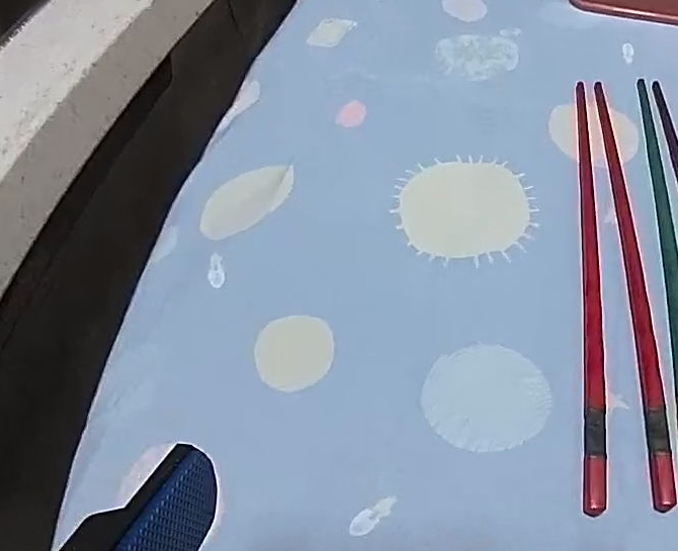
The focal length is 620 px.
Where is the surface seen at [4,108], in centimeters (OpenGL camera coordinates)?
(-19.3, 8.9, -30.6)

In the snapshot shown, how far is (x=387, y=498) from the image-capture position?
0.212 meters

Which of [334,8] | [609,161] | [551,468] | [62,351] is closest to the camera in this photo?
[551,468]

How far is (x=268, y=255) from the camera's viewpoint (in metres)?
0.287

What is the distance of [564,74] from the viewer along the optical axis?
330 millimetres

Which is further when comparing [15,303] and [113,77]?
[113,77]

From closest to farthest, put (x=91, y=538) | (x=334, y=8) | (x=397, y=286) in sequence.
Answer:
(x=91, y=538) < (x=397, y=286) < (x=334, y=8)

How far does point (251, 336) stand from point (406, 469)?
88mm

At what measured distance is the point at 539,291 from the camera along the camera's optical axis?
251 mm

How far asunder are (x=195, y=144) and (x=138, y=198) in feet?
0.244

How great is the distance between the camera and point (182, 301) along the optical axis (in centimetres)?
28.1

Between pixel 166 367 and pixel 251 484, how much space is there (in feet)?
0.222

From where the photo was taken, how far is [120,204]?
0.353 m

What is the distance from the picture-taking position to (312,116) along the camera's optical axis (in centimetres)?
33.8

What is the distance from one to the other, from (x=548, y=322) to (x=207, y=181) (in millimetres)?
190

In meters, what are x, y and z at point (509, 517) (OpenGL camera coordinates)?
(0.056, -0.085, -0.199)

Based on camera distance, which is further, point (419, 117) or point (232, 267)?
point (419, 117)

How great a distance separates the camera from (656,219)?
26.0 cm

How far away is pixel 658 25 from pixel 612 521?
12.79 inches

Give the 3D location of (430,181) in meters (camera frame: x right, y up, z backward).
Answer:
(0.044, 0.045, -0.296)

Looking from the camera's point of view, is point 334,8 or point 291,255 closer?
point 291,255

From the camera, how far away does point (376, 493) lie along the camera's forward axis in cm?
21.4

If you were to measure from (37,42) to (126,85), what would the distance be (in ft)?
0.254
